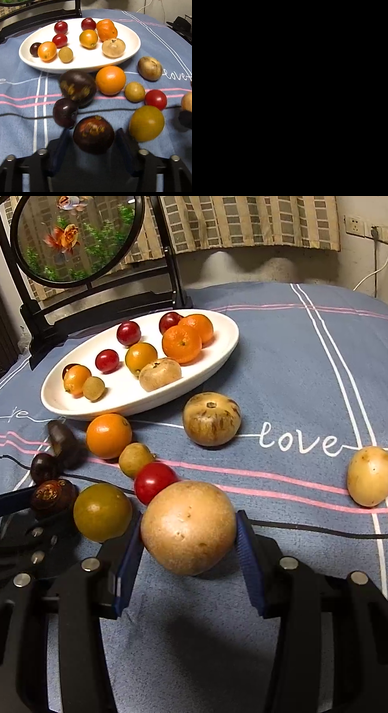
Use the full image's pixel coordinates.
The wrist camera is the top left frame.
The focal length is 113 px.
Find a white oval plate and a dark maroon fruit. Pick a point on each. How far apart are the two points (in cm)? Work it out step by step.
White oval plate: at (129, 54), depth ≈ 15.2 cm
Dark maroon fruit: at (93, 134), depth ≈ 10.5 cm
Offset across the image ≈ 11.5 cm
Depth offset = 15.2 - 10.5 = 4.7 cm
Total distance = √(offset across the image² + depth offset²) = √(11.5² + 4.7²) = 12.4 cm
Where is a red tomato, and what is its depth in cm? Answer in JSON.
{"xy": [156, 100], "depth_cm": 12.4}
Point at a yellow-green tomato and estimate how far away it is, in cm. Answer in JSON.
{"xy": [147, 123], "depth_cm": 9.9}
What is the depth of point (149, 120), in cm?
9.9
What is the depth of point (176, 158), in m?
0.061
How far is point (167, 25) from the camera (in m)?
0.862
